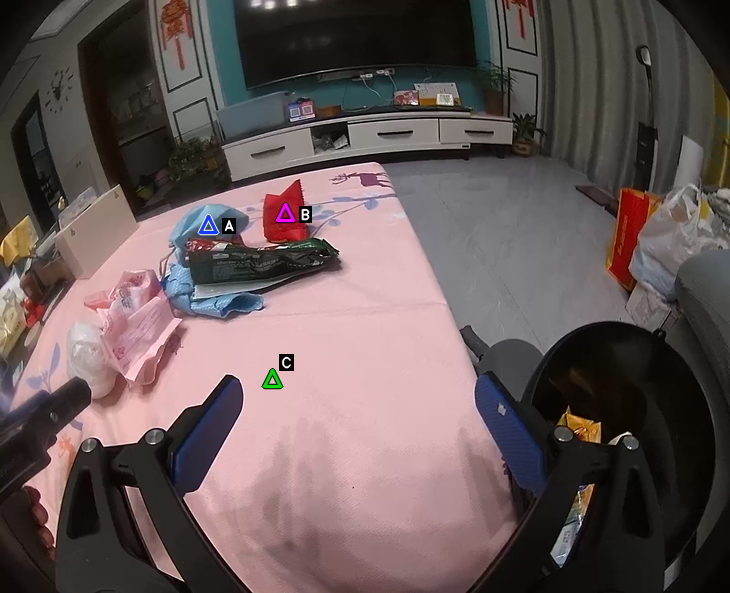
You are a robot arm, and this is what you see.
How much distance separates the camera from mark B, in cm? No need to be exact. Roughly 29 centimeters from the viewpoint.
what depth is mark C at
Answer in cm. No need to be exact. The camera is 18 centimeters from mark C.
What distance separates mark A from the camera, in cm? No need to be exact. Around 24 centimeters.
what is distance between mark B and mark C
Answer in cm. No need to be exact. Roughly 19 centimeters.
